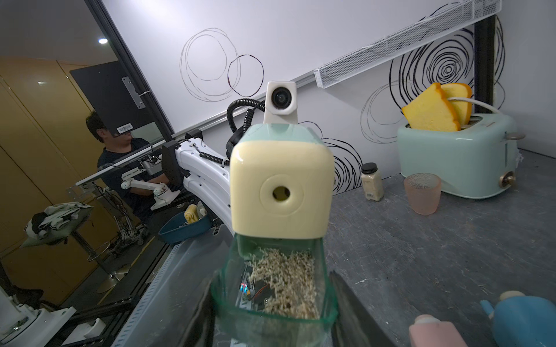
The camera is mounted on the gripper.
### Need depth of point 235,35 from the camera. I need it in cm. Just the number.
59.6

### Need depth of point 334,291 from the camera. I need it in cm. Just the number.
7.9

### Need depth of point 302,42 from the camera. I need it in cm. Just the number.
59.7

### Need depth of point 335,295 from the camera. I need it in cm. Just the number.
7.7

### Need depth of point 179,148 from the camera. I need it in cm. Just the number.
41.2

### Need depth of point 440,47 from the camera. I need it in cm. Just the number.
59.0

